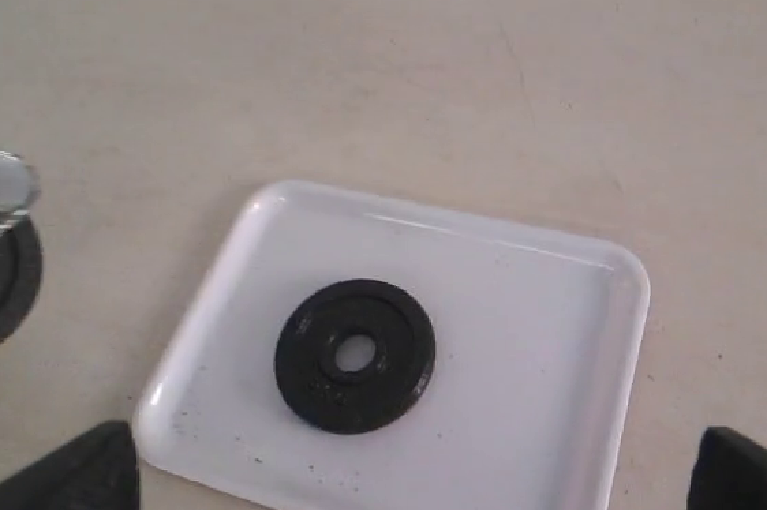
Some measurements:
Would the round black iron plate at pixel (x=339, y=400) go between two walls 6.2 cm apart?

no

